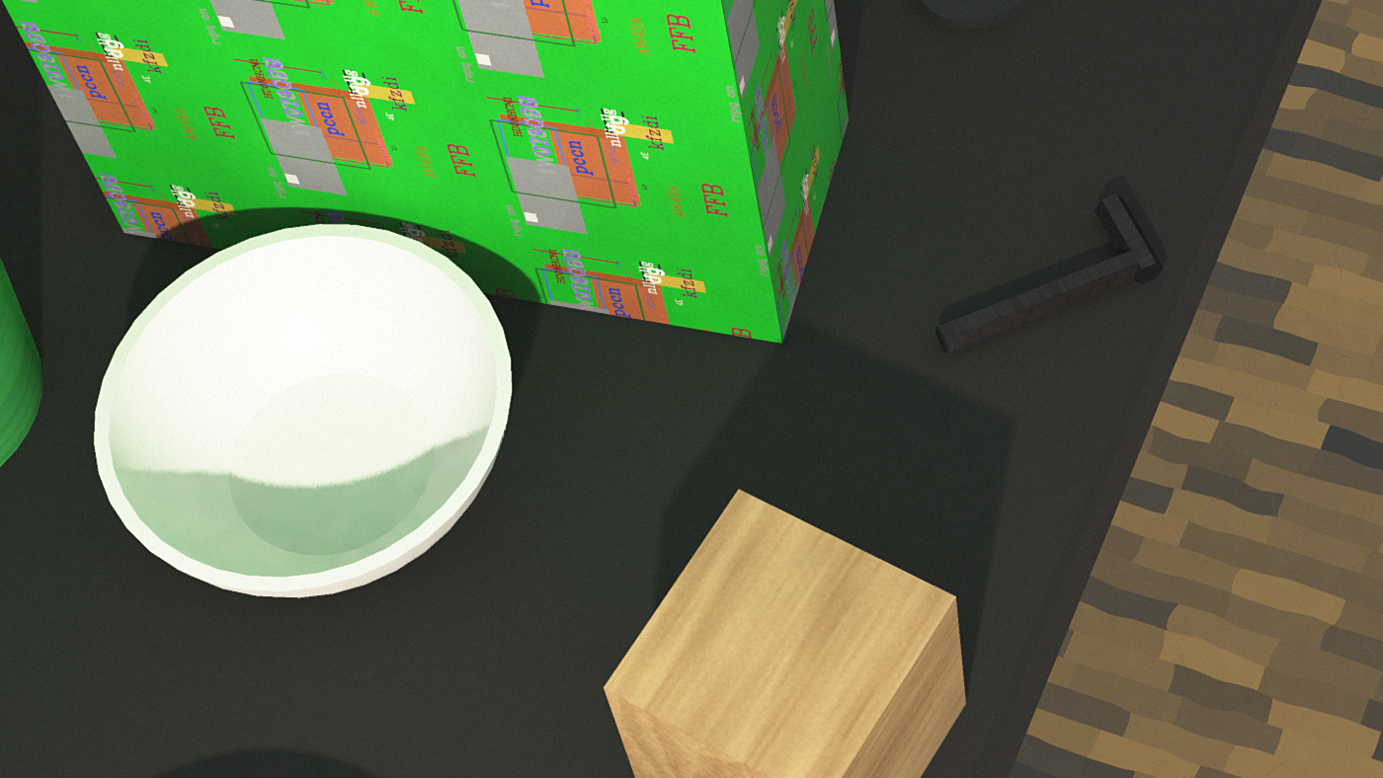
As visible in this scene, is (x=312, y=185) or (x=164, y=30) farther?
(x=312, y=185)

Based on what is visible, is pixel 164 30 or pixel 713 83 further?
pixel 164 30

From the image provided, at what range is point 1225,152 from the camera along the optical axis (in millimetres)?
604

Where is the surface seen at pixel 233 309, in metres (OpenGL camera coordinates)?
(-0.096, 0.017, -0.591)

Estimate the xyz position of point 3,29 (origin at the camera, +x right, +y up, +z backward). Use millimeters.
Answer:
(-162, 85, -664)

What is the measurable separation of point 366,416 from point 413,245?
0.04m

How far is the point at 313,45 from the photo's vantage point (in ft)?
1.78

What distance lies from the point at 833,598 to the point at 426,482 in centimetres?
10.9

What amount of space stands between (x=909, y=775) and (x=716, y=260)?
112 millimetres

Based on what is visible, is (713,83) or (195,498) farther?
(195,498)

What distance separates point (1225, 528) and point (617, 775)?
85.3 cm

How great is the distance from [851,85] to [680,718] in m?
0.18

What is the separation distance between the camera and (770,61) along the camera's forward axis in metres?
0.54

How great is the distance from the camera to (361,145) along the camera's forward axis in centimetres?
56.9

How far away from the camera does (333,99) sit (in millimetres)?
556

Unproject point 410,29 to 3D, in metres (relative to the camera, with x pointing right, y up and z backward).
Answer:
(-0.053, 0.067, -0.528)

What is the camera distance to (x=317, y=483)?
58.4 cm

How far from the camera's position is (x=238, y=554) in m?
0.57

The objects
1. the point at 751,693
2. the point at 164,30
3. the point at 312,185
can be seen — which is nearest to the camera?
the point at 751,693

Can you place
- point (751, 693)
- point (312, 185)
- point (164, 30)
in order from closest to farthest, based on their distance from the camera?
point (751, 693)
point (164, 30)
point (312, 185)

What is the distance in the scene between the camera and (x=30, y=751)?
565 mm

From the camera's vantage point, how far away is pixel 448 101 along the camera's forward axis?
21.49 inches

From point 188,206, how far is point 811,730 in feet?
0.65
